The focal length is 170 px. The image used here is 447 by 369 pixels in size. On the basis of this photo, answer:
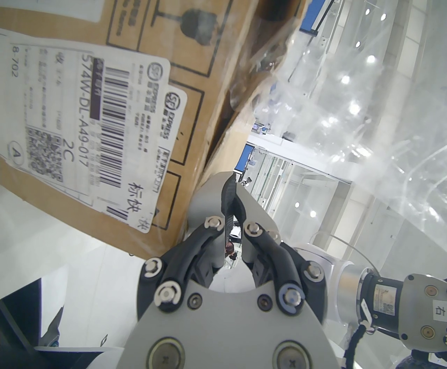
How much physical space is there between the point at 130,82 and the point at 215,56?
0.142 ft

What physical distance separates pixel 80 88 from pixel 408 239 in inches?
199.60

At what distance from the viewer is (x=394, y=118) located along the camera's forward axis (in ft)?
12.429

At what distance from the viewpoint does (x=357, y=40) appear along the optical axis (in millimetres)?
3963

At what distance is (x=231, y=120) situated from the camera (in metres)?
0.092

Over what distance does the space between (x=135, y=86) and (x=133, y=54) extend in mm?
14

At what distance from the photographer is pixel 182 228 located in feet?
0.337

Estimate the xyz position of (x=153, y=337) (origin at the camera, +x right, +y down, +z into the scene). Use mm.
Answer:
(-24, 48, 50)

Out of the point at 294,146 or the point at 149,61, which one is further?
the point at 294,146

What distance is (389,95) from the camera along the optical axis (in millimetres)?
3800

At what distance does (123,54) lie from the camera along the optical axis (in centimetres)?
7.5

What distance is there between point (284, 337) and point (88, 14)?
0.517ft

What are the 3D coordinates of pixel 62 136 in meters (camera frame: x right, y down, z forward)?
(-0.100, -0.029, 0.095)

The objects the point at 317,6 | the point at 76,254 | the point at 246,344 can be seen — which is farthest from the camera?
the point at 317,6

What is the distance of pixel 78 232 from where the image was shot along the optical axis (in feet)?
0.731

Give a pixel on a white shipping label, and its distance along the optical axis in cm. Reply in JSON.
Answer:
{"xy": [93, 115], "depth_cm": 8.7}

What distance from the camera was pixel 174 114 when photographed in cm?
8.1

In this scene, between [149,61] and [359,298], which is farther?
[359,298]
